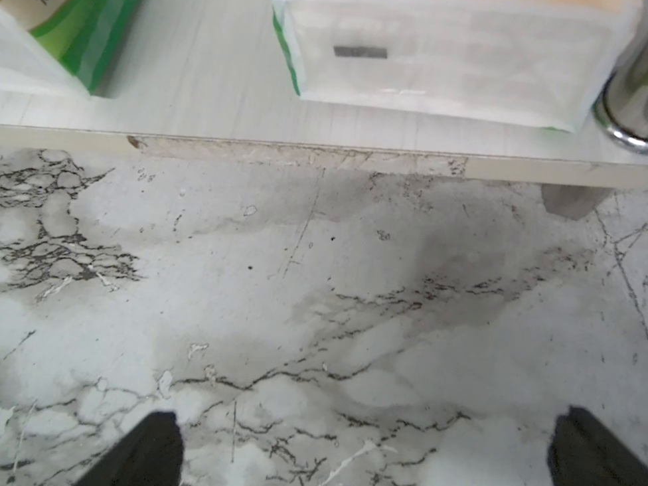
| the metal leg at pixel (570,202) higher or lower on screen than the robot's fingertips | Higher. |
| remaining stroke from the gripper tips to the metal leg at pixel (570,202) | 10.4 centimetres. |
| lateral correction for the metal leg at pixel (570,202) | Right. |
